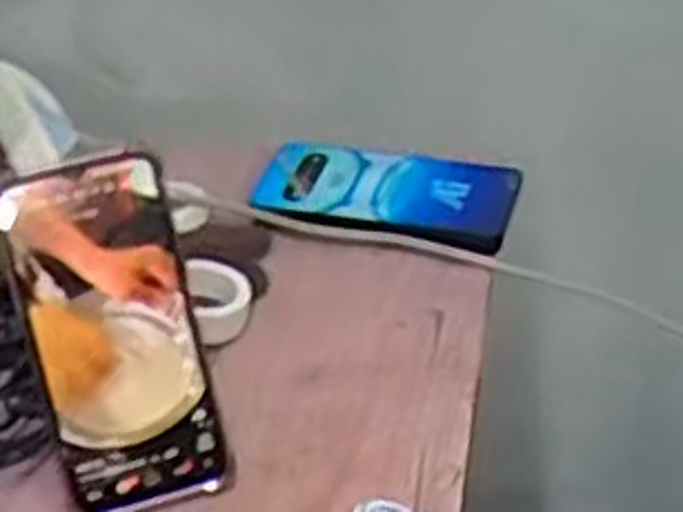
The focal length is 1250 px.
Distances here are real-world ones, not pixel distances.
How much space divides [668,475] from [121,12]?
0.706 m

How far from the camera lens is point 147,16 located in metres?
1.071

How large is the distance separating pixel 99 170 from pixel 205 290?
170mm

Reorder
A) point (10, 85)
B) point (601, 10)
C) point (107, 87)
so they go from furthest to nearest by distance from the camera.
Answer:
point (107, 87) > point (601, 10) > point (10, 85)

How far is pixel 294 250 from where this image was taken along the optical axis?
2.472ft

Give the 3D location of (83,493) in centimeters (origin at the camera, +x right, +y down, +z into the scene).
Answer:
(-12.1, 11.1, 58.9)

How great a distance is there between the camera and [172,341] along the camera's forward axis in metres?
0.586

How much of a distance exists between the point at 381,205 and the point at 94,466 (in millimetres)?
265

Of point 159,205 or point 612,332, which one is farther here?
point 612,332

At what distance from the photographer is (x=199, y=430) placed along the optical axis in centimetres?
59.4

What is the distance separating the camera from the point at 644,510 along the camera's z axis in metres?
1.300

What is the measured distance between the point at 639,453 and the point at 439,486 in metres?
0.711

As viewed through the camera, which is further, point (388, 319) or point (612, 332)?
point (612, 332)

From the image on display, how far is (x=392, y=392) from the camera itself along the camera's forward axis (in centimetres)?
65.6

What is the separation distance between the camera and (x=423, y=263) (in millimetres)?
737

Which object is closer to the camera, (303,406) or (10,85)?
(303,406)

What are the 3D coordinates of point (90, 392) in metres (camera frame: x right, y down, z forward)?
(-0.116, 0.063, 0.579)

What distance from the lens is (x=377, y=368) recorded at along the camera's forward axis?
2.226 ft

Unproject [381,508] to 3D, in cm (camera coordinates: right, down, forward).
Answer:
(1.8, 11.6, 57.7)

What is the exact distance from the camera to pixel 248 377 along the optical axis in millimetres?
669

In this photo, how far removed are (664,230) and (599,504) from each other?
0.327m

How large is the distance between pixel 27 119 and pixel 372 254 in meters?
0.232

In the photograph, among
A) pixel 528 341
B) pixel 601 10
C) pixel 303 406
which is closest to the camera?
pixel 303 406
